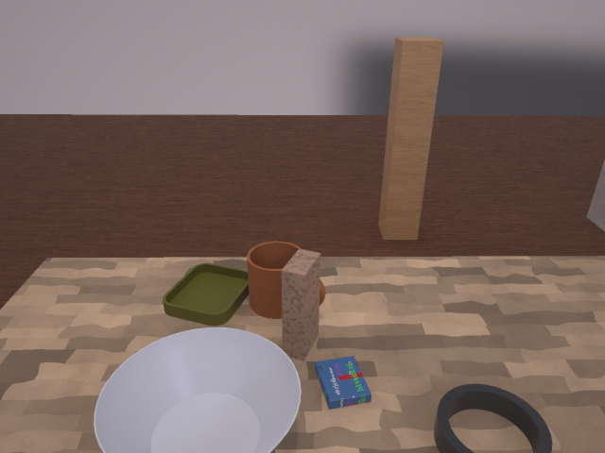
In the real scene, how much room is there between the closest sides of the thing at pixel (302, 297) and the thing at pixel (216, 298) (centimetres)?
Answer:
approximately 9 centimeters
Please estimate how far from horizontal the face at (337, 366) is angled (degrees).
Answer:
approximately 0 deg
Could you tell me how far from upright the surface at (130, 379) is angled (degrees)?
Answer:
approximately 32 deg
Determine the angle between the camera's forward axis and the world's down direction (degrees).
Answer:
approximately 63 deg
